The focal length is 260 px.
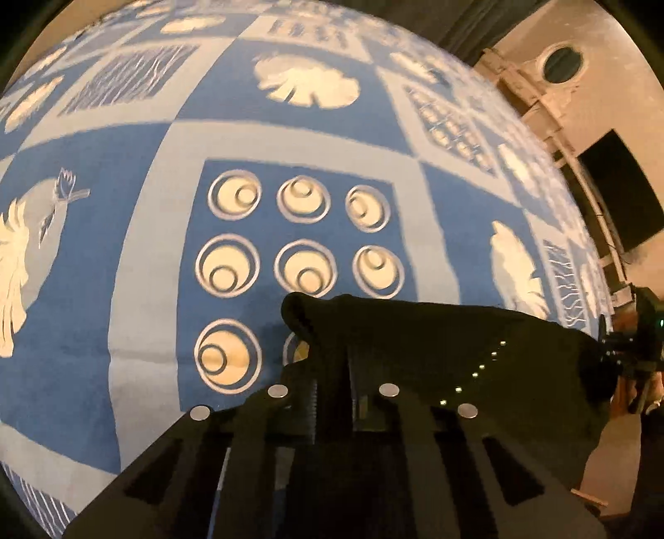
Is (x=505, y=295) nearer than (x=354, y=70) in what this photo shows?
Yes

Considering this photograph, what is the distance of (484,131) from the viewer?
0.367 metres

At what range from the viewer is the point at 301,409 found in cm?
7.4

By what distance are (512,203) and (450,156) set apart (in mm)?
131

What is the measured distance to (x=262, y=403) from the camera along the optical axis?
2.83 inches

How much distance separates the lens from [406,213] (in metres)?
0.183

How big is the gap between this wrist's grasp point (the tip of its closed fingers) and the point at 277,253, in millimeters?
57

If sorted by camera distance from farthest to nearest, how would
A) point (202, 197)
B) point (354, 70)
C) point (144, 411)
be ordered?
point (354, 70)
point (202, 197)
point (144, 411)

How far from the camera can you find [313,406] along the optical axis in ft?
0.245

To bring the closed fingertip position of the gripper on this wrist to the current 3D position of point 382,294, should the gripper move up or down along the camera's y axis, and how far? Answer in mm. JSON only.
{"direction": "up", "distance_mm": 25}

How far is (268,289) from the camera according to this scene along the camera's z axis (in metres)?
0.127

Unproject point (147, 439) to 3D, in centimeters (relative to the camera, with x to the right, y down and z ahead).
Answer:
(-8.8, 7.6, 7.8)

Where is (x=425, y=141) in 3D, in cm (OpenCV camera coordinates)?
(10.3, -15.2, 24.1)

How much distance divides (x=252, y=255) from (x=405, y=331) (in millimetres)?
93

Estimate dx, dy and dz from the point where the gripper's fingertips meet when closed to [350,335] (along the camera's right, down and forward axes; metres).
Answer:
(0.009, -0.007, -0.008)

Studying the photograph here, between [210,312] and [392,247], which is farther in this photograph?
[392,247]

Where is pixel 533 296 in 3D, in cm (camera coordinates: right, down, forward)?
(23.3, 2.1, 22.8)

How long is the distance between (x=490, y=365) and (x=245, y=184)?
0.208m

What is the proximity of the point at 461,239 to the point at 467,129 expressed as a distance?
266 millimetres

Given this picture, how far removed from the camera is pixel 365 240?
0.160 metres

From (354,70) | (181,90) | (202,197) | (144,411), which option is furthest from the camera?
(354,70)

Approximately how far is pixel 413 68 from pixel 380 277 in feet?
1.631

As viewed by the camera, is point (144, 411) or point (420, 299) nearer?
point (144, 411)

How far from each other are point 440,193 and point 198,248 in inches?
7.95

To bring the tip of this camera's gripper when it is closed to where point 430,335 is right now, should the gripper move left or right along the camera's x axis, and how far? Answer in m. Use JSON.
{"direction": "right", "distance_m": 0.058}

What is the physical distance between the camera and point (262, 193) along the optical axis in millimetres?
145

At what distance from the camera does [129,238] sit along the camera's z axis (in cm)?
10.6
